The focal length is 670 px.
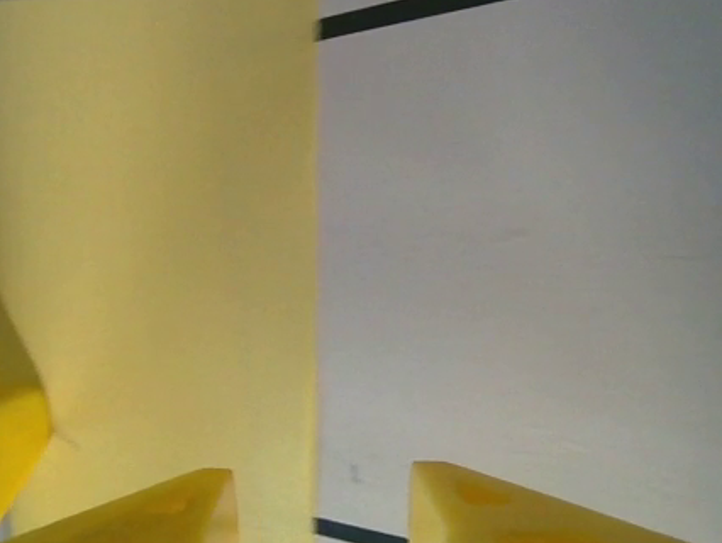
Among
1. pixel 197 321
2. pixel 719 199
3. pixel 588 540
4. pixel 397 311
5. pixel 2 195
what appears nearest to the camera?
pixel 588 540

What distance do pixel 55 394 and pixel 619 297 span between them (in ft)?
0.48

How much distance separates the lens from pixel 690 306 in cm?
10.2

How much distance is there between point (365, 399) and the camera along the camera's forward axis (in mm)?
132

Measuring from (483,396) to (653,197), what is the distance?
43 mm

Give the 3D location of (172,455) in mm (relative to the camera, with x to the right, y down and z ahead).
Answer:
(-46, 45, 161)

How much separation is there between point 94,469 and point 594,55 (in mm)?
156

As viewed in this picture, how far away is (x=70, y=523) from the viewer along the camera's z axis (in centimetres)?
7.1

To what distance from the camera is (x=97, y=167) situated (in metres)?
0.16

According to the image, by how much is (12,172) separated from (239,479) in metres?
0.10

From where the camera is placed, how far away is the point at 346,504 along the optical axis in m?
0.14

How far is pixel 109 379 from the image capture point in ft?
0.55

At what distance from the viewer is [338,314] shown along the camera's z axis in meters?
0.13

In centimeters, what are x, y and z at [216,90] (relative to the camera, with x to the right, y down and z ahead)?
(-3.0, -3.8, 13.7)

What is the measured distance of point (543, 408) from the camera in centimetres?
11.5

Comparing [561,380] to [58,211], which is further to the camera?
[58,211]

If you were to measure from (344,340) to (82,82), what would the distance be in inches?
3.54

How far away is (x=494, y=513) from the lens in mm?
76

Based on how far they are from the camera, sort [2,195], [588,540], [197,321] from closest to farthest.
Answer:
[588,540], [197,321], [2,195]

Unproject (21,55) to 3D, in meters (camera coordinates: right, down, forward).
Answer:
(-0.088, -0.056, 0.164)

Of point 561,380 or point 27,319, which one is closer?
point 561,380

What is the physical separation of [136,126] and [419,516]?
0.11 metres
